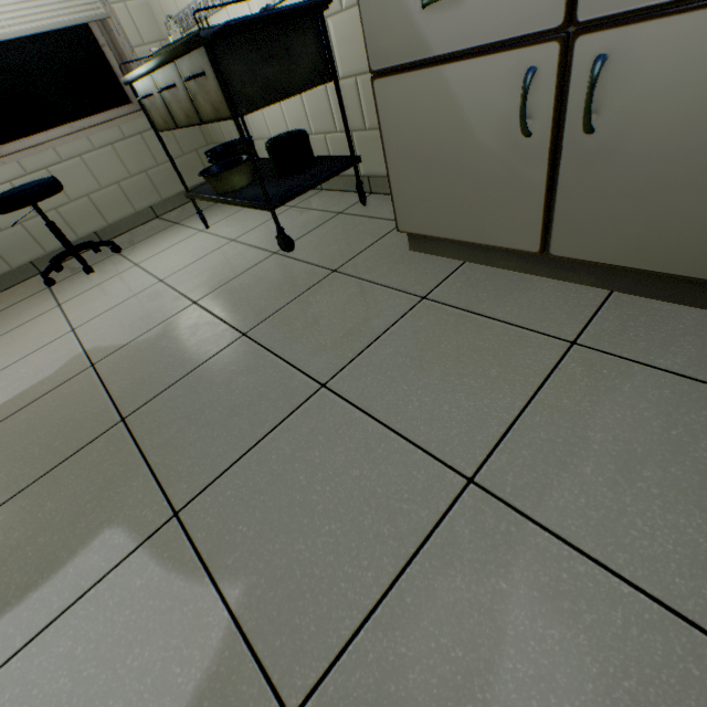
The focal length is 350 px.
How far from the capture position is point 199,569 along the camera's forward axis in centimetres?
76

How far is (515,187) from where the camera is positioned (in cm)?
104

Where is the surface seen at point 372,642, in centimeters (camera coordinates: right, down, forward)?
(3, 49, 59)

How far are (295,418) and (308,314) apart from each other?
1.68 feet

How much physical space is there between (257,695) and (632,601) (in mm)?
618

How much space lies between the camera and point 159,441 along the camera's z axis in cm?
107

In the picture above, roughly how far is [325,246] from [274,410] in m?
1.06

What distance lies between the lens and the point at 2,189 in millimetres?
2516

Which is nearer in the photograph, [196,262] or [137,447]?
[137,447]

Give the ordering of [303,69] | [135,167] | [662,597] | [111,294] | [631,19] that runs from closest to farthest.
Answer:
[662,597] → [631,19] → [303,69] → [111,294] → [135,167]

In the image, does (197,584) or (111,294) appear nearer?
(197,584)

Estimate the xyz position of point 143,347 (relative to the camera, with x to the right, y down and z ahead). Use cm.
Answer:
(-91, -3, 152)

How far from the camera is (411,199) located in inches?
52.6

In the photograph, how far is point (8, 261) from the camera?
266 cm

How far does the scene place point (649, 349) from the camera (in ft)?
2.89

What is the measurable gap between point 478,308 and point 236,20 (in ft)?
4.31

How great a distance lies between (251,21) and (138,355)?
4.37 ft

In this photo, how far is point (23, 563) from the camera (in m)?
0.88

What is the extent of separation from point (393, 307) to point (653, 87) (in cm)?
82

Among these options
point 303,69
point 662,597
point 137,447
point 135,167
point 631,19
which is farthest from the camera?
point 135,167

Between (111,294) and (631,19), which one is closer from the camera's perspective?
(631,19)

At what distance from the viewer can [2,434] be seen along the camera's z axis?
1.31m

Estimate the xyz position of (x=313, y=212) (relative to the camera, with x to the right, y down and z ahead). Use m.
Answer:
(-0.26, -0.90, 2.26)
